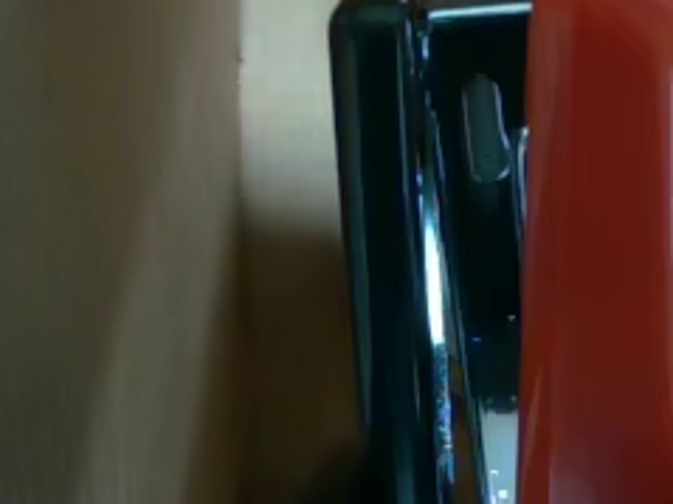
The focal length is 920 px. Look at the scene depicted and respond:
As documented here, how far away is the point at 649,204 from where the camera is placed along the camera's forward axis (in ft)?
0.230

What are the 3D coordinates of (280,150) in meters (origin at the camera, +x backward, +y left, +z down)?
(-0.167, 0.009, -0.018)

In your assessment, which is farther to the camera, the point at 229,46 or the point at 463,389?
the point at 229,46

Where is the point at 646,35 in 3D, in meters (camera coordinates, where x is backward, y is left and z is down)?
(-0.069, -0.025, -0.017)

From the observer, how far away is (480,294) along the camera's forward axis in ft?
0.269

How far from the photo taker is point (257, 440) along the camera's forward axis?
0.625 ft

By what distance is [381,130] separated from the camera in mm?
77

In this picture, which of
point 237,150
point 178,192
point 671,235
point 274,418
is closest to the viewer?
point 671,235

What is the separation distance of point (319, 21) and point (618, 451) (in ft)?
0.345

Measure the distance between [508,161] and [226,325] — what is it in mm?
96

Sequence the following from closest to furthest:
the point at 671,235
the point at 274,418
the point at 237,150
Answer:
1. the point at 671,235
2. the point at 237,150
3. the point at 274,418

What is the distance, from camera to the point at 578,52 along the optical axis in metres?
0.069

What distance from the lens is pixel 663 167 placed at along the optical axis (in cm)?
7.0

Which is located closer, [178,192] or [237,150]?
[178,192]

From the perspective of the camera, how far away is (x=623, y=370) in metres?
0.072

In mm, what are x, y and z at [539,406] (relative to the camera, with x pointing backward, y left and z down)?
(-74, -16, 13)

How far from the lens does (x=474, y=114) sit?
0.257ft

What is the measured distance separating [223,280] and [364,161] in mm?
89

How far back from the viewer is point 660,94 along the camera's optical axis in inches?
2.72

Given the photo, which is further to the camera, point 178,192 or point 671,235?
point 178,192

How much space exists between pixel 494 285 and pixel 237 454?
0.110 meters

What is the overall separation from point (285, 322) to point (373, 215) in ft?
0.341
